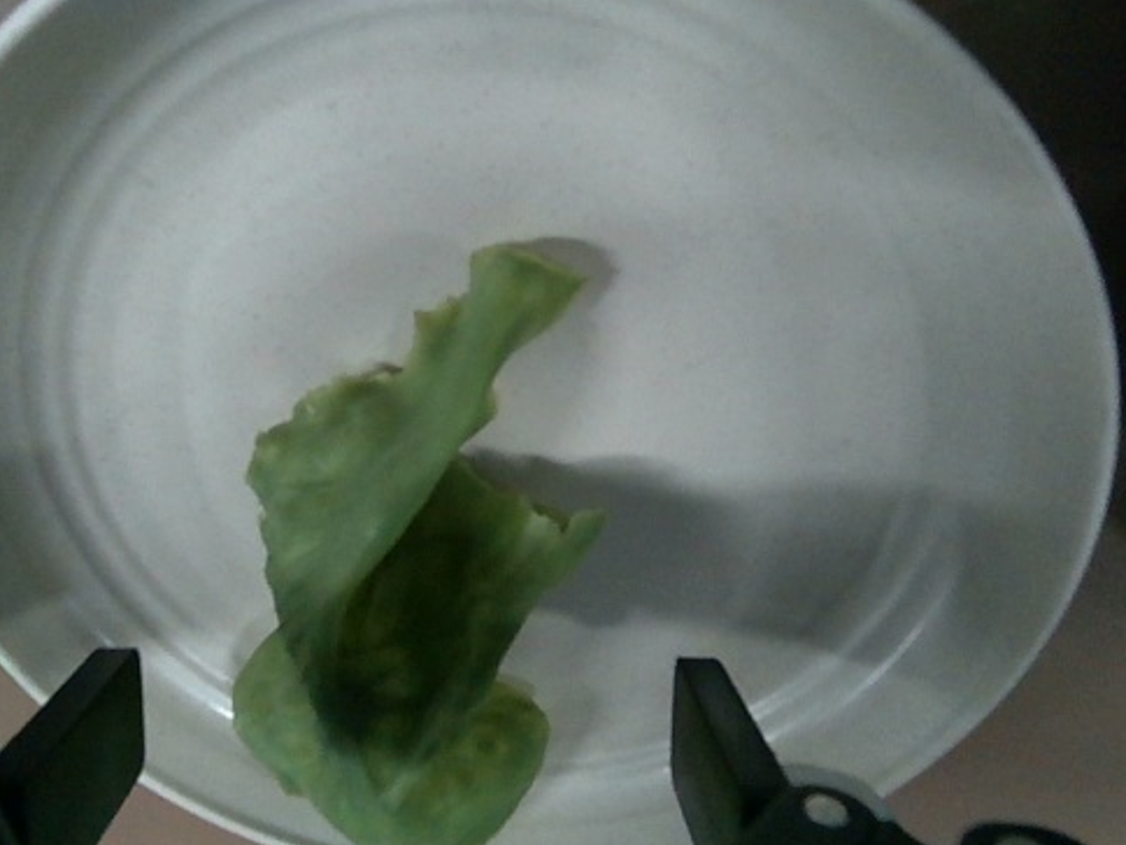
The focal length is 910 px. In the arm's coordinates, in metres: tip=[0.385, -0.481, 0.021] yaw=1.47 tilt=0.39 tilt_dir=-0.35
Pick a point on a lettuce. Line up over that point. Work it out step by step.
Lettuce: at (401, 664)
Going straight down, the gripper lands at: (409, 700)
Error right in the image ≈ 0.002 m
Error up in the image ≈ 0.020 m
Image right, in the arm's axes = (cos(yaw), sin(yaw)) = (cos(1.47), sin(1.47)) = (0.101, 0.995)
Image up, in the arm's axes = (-sin(yaw), cos(yaw)) = (-0.995, 0.101)
Move = error right × image right + error up × image up = 0.002 × (0.101, 0.995) + 0.020 × (-0.995, 0.101) = (-0.020, 0.004) m
Target = tip + move = (0.385, -0.481) + (-0.020, 0.004) = (0.365, -0.477) m
Distance to move = √((-0.020)² + 0.004²) = 0.02040 m
Lined up before moving (within 0.02 m)? 0.02040 ≥ 0.02, so no
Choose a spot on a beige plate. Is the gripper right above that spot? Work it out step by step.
Beige plate: at (831, 257)
Going straight down, the gripper lands at: (409, 700)
Error right in the image ≈ 0.066 m
Error up in the image ≈ 0.081 m
Image right, in the arm's axes = (cos(yaw), sin(yaw)) = (cos(1.47), sin(1.47)) = (0.101, 0.995)
Image up, in the arm's axes = (-sin(yaw), cos(yaw)) = (-0.995, 0.101)
Move = error right × image right + error up × image up = 0.066 × (0.101, 0.995) + 0.081 × (-0.995, 0.101) = (-0.074, 0.074) m
Target = tip + move = (0.385, -0.481) + (-0.074, 0.074) = (0.311, -0.407) m
Distance to move = √((-0.074)² + 0.074²) = 0.105 m
Lined up (within 0.02 m)? 0.105 ≥ 0.02, so no
